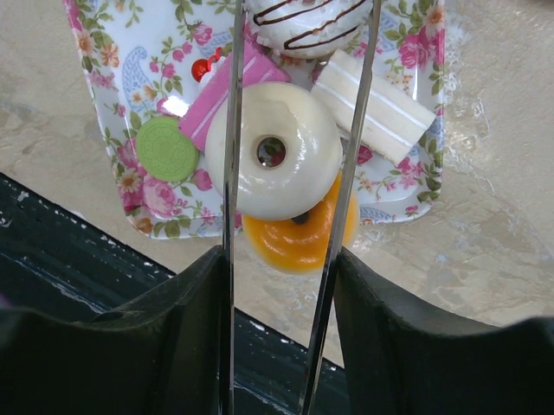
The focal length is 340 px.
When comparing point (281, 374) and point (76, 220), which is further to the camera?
point (281, 374)

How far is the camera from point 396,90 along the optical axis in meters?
0.18

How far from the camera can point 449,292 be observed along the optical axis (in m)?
0.25

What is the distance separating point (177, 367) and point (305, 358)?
0.23m

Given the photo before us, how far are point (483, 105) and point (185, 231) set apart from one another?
0.21m

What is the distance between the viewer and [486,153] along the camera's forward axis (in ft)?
0.70

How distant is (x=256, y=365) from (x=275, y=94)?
0.740ft

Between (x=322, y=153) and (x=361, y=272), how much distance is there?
0.07 m

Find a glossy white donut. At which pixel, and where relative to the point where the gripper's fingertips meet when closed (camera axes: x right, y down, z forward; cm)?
(275, 160), offset (-0.3, -4.4, 2.4)

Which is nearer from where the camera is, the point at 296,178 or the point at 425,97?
the point at 296,178

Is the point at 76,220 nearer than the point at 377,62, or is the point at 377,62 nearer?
the point at 377,62

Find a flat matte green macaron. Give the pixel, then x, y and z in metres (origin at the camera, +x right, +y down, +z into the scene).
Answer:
(166, 149), at (-0.078, -0.043, 0.227)

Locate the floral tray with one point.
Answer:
[112, 60]

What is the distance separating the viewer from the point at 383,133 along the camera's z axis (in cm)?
18.6

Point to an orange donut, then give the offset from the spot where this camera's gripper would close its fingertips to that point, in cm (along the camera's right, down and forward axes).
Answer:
(299, 240), offset (1.0, -0.2, 4.8)

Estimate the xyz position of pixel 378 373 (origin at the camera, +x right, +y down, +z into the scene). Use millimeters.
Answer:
(21, 35, 73)

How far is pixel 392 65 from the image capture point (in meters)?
0.20

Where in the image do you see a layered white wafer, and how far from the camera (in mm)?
(372, 95), 180 mm

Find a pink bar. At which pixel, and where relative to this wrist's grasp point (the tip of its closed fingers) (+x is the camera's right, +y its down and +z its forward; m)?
(216, 91), offset (-0.036, -0.086, 0.040)

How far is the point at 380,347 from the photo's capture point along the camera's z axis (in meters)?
0.07

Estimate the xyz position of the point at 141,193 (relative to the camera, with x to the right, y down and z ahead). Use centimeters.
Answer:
(-10.3, -1.4, 24.6)

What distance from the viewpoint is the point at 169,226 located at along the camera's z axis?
0.25 m

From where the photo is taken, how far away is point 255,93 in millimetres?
164
